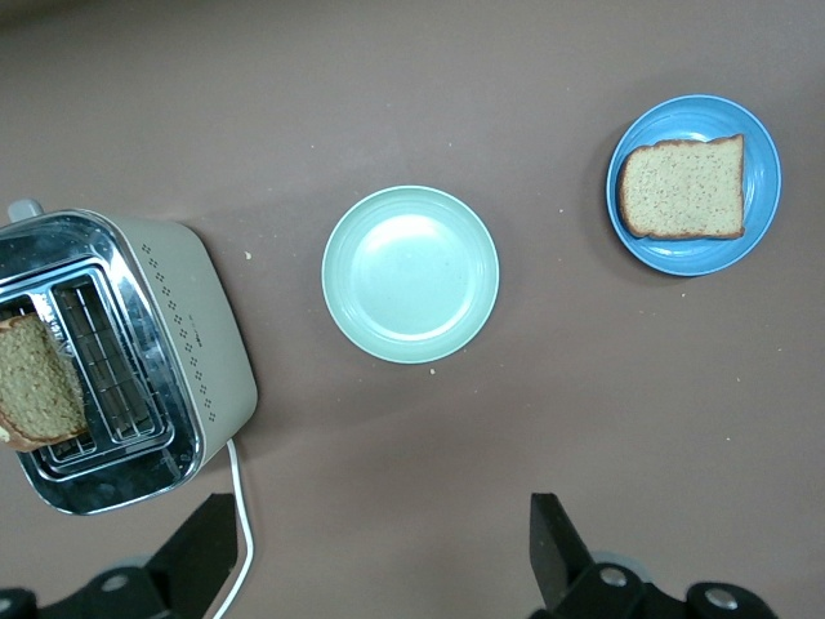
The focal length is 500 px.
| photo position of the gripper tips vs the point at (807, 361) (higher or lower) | Lower |
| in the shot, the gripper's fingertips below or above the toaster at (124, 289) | Below |
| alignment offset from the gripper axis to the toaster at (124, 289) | Left: 226 mm / up: 62 mm |
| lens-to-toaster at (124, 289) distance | 400 mm |
